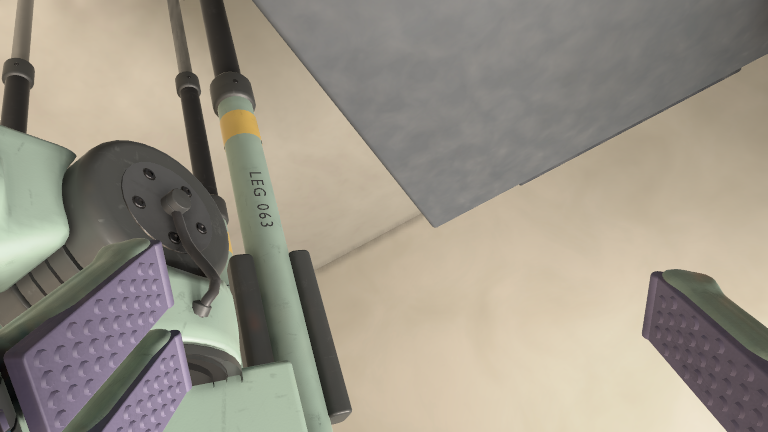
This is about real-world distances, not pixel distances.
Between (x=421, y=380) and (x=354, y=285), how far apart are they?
56.2 centimetres

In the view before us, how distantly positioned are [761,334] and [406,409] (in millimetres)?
2154

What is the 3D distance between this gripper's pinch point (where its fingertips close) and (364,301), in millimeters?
2286

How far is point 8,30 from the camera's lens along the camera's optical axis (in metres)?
1.18

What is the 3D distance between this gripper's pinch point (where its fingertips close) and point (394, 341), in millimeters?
2181

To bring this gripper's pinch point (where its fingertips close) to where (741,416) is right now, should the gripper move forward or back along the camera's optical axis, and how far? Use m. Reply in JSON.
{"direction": "back", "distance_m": 0.037}

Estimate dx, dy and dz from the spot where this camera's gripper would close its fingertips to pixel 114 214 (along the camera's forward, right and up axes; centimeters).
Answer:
(14.6, -15.4, 2.5)

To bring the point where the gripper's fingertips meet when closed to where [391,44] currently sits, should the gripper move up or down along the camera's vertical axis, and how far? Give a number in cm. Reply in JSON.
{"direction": "up", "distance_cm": 23.1}

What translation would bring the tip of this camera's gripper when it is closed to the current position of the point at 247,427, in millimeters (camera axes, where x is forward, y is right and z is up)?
(164, -86, -99)

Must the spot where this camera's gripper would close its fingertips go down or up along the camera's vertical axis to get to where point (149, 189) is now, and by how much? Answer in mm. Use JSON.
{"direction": "up", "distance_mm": 40}

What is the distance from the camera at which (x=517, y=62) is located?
70.5cm

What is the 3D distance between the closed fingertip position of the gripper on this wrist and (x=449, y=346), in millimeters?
2095

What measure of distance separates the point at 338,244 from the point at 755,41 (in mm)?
1849

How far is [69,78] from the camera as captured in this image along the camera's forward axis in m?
1.32

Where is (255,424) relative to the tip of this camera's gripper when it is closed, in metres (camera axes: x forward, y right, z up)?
(0.167, -0.082, -0.099)

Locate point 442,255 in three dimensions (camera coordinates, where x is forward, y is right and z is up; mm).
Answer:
(2322, 269, -182)

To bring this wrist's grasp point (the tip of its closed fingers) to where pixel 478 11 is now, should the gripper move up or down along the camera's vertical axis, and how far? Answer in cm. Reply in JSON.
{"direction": "up", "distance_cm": 27.2}

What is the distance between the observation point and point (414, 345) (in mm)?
2201

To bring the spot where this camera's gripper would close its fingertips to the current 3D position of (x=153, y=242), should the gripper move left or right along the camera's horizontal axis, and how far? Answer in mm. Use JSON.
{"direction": "left", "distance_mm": 62}

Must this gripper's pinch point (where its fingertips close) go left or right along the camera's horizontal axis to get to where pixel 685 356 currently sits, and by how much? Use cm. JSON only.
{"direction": "right", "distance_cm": 6.0}
